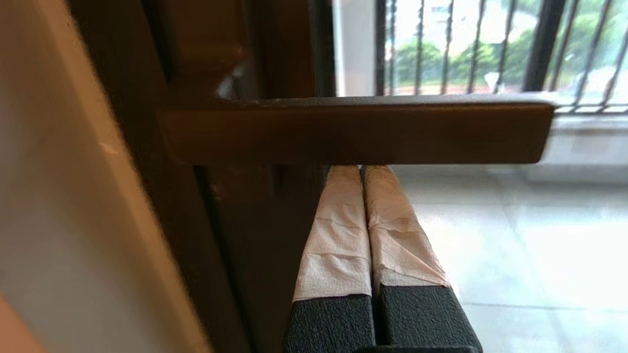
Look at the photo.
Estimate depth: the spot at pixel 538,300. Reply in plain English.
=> Around 1.32 m.
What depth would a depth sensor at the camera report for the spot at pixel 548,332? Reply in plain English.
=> Maybe 1.21 m.
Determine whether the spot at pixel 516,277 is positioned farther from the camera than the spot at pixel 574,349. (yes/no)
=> Yes
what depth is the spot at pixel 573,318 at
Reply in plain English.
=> Depth: 1.25 m.
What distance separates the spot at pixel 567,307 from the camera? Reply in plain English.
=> 1.29 m from the camera.
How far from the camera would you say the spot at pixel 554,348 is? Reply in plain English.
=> Its depth is about 1.16 m.
